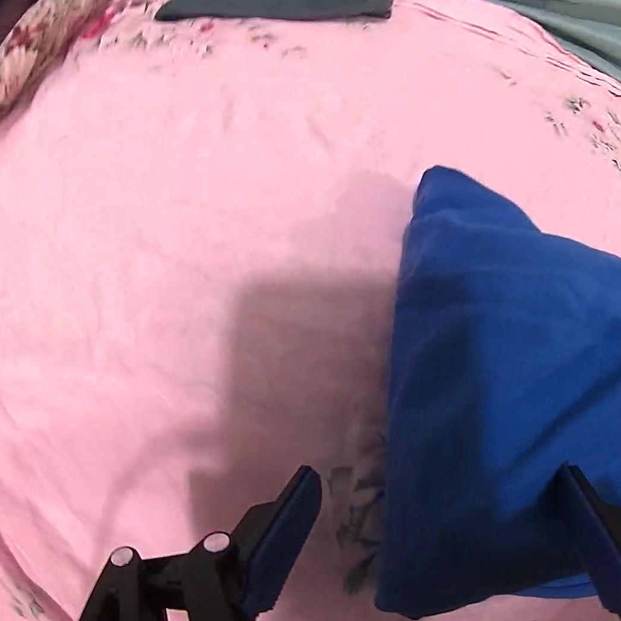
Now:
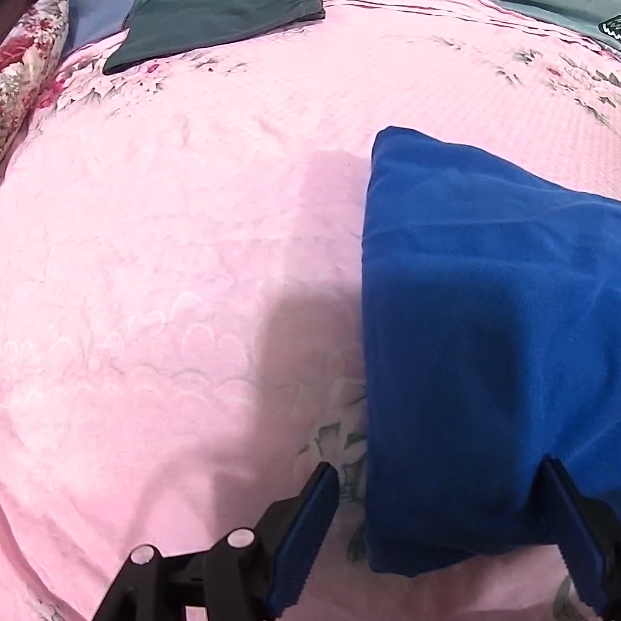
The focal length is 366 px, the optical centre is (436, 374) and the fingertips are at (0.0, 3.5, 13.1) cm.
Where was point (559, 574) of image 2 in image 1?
out of view
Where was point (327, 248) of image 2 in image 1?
[362, 282]
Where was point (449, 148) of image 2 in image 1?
[490, 197]
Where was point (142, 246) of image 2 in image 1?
[168, 232]
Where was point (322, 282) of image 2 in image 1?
[353, 320]
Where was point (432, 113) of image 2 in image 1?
[479, 152]
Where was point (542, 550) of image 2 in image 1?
[512, 599]
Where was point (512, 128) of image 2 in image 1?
[551, 183]
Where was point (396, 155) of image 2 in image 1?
[440, 196]
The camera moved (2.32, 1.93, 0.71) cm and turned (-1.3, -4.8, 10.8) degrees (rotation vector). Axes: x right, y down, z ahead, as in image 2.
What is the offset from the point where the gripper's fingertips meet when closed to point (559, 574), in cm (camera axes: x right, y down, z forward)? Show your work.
In image 1: out of view, so can't triangulate
Depth ≈ 13.6 cm
Right of the camera ≈ 5.4 cm
Down from the camera ≈ 8.7 cm
From the fingertips = (right, down, depth) − fingertips = (5.4, 8.7, 13.6) − (0.0, 3.5, 13.1) = (5.4, 5.2, 0.5) cm
Would closing now pinch that exact spot? no
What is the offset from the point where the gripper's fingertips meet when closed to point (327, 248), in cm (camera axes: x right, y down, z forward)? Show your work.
In image 1: (362, 282)
Lens distortion: too large to triangulate
Depth ≈ 16.6 cm
Right of the camera ≈ -5.3 cm
Down from the camera ≈ -6.2 cm
From the fingertips = (right, down, depth) − fingertips = (-5.3, -6.2, 16.6) − (0.0, 3.5, 13.1) = (-5.3, -9.7, 3.5) cm
Would closing now pinch that exact spot? no
